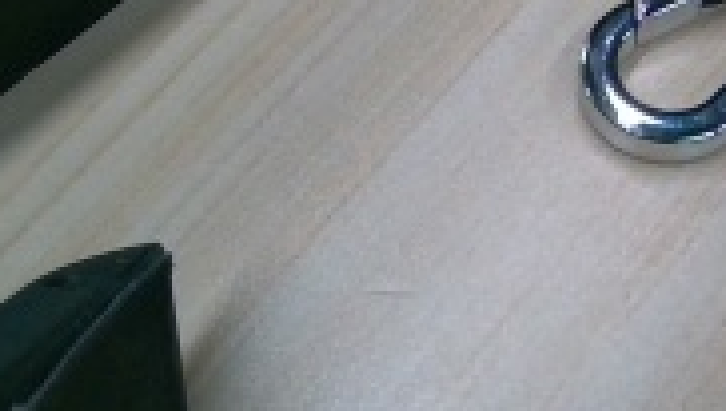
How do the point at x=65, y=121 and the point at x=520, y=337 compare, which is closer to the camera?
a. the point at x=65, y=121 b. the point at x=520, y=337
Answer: b
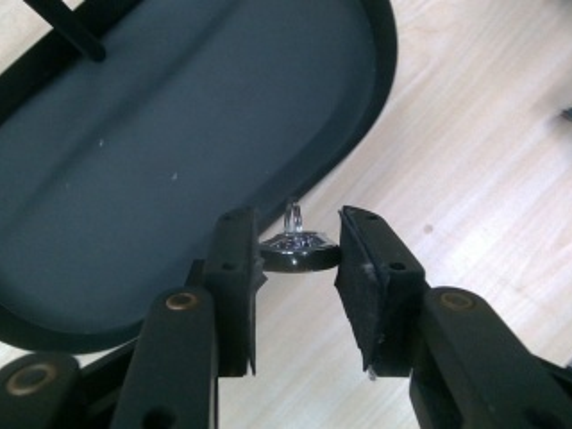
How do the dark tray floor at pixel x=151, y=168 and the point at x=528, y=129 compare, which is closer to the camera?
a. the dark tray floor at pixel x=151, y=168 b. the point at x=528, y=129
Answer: a
